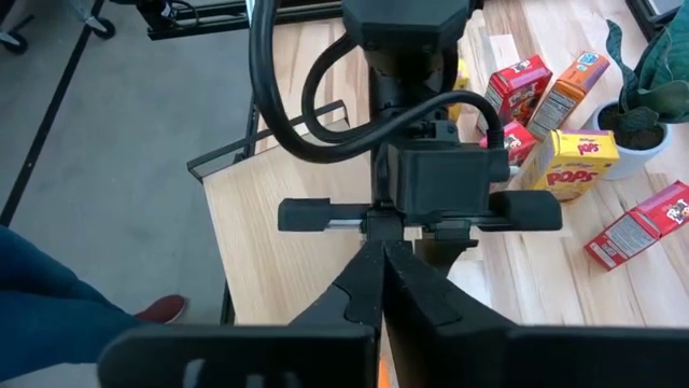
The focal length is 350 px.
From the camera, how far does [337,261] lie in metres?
0.369

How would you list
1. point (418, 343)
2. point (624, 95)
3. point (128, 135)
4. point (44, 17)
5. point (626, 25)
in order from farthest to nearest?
point (44, 17), point (128, 135), point (626, 25), point (624, 95), point (418, 343)

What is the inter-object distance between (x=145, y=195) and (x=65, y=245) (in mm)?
419

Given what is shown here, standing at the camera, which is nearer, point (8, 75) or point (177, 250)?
point (177, 250)

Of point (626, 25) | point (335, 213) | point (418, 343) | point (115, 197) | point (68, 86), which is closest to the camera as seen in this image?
point (418, 343)

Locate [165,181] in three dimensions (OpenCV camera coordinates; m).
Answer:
(-0.900, -0.074, 1.700)

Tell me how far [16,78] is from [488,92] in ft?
9.755

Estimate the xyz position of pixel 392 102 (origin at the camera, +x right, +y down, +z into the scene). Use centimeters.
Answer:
(2.7, -5.9, 21.9)

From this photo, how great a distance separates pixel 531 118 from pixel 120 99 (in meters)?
2.227

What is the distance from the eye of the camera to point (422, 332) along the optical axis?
2.53 inches

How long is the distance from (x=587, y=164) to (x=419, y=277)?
446 mm

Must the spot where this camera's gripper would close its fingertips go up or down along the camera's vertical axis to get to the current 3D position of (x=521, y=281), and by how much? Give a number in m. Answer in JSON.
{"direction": "down", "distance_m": 0.097}

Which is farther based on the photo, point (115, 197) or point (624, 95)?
point (115, 197)

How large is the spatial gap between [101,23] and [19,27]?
716 mm

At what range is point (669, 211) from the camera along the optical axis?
0.367 metres

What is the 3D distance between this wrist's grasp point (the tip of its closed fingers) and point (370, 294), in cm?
4.0

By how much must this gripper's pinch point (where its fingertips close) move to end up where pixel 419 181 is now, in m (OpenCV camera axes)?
(0.027, -0.027, 0.076)

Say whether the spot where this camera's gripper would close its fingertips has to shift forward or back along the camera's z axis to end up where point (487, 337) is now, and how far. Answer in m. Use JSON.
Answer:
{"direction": "back", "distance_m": 0.067}

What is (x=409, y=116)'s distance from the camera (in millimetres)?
187

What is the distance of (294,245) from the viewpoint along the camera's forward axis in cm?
38.2

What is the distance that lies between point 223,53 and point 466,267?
2062mm

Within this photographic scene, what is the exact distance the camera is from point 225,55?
6.757 ft

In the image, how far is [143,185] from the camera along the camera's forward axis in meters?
1.705

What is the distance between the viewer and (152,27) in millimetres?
780

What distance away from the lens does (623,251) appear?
16.42 inches

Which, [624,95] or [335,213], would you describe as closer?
[335,213]

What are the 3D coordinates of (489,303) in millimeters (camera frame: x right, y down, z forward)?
(188, 143, 466)
